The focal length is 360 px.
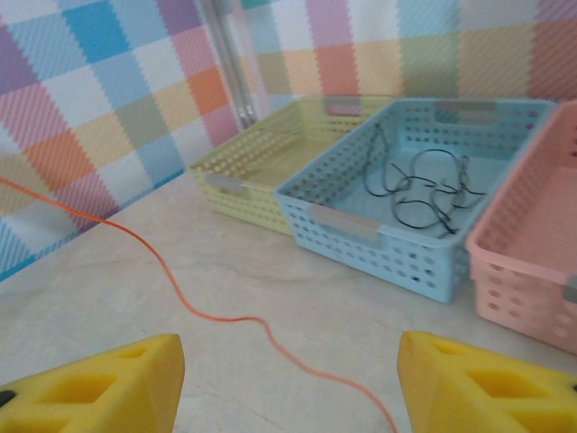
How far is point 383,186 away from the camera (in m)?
0.501

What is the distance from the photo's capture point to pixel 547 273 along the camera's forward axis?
226mm

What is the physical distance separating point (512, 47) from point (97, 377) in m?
0.545

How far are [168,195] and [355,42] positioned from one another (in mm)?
436

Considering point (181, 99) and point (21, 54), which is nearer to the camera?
point (21, 54)

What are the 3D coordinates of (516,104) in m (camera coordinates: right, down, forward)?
(0.287, -0.141, 0.434)

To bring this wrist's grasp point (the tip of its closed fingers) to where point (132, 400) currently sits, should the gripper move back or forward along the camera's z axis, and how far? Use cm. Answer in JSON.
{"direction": "back", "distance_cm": 2.6}

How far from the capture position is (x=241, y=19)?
743 millimetres

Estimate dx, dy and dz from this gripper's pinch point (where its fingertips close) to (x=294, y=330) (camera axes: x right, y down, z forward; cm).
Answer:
(0.8, 7.5, 25.3)

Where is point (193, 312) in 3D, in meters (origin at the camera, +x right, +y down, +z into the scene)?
(-0.104, 0.108, 0.404)

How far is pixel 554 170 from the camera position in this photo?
1.400 feet

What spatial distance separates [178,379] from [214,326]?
0.990 ft

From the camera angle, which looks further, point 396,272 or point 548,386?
point 396,272

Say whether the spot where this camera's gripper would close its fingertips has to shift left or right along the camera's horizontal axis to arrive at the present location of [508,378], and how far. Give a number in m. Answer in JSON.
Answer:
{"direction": "right", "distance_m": 0.043}

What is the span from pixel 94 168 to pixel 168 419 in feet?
2.354

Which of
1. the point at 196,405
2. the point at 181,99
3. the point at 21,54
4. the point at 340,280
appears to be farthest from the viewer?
the point at 181,99

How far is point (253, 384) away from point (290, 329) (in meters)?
0.062

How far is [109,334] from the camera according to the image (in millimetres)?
411

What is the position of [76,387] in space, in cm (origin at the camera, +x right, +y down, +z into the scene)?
(-4.3, 3.5, 7.2)

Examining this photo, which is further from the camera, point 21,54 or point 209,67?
point 209,67

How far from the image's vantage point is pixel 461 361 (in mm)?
73

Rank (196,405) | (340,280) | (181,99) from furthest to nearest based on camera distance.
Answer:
(181,99) → (340,280) → (196,405)

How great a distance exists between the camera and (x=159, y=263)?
0.503m

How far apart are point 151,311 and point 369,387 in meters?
0.270

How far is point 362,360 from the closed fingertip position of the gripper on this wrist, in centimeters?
23.6

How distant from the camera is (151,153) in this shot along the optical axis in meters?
0.767

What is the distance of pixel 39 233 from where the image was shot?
658 mm
